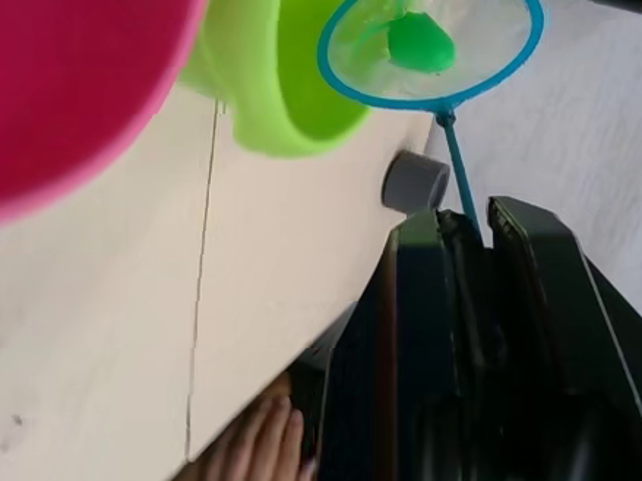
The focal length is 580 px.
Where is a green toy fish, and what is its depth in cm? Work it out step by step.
Position in the image: (420, 43)
Opposite edges: (386, 42), (452, 42)
Span in the image = 452 - 386 = 66 px
Physical span ≈ 2.2 cm
Distance from the camera = focal length × physical span / span in the image = 580 × 2.2 / 66 = 19.3 cm
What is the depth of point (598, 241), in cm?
70.5
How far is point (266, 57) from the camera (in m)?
0.180
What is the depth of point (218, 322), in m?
0.391
